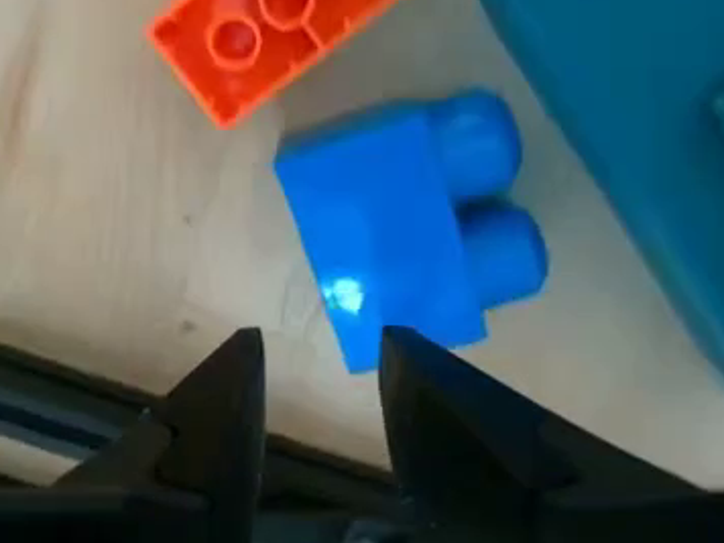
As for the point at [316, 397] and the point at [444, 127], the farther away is the point at [316, 397].
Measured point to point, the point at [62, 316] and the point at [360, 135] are 11.8 cm apart.
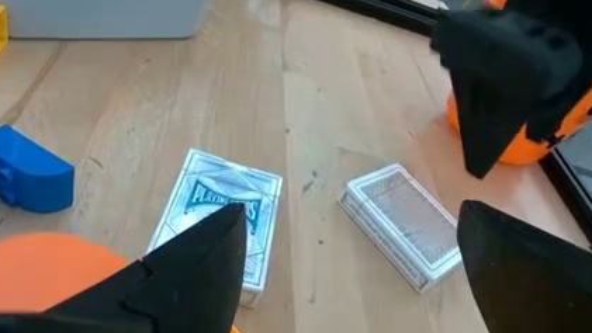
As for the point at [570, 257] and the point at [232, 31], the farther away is the point at [232, 31].
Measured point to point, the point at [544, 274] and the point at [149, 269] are 6.2 cm apart.
